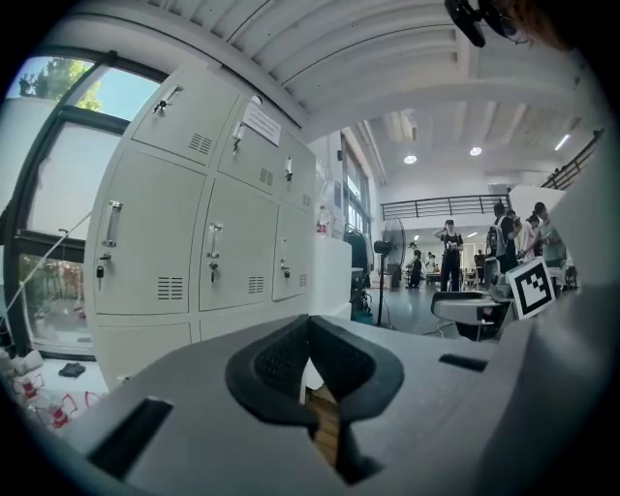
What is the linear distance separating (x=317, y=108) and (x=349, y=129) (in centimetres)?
289.5

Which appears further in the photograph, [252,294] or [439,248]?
[439,248]

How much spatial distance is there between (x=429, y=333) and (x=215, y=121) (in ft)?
8.209

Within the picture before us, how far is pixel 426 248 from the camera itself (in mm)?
5145

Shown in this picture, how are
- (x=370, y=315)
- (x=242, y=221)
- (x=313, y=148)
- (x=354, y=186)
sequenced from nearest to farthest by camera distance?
(x=242, y=221), (x=370, y=315), (x=313, y=148), (x=354, y=186)

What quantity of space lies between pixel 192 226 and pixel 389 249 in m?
1.844

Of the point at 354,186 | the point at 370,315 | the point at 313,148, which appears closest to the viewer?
the point at 370,315

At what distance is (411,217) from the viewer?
18.121 feet

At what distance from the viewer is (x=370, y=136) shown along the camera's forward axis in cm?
385.5

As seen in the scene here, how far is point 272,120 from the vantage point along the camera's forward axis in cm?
60.6

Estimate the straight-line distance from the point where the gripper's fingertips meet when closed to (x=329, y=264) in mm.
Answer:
818

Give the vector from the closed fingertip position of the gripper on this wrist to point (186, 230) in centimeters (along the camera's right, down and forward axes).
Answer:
(-35.4, -9.5, 23.5)

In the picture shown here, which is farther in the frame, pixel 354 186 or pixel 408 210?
pixel 408 210

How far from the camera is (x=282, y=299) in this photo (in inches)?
24.99

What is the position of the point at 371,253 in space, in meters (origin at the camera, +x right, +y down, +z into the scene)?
(1.202, 0.166, 2.664)

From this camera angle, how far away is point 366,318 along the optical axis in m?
1.374

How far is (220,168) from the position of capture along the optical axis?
0.424 meters

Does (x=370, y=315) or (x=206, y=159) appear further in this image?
(x=370, y=315)

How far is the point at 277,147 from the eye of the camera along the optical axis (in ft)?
2.096

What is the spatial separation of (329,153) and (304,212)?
198.9 centimetres

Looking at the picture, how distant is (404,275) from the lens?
15.244ft

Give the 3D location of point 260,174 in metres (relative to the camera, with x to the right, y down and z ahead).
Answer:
(-0.201, -0.292, 0.561)

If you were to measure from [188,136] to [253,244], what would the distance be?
44.0 cm

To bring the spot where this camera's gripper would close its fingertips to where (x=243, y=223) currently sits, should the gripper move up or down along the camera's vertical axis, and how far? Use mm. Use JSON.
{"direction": "up", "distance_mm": 131}

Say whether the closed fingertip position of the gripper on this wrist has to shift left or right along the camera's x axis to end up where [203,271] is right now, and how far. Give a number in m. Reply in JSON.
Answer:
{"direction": "left", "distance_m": 0.320}

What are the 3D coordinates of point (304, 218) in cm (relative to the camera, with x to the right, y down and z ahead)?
(-2.1, -14.5, 79.5)

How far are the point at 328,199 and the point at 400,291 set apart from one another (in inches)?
154.33
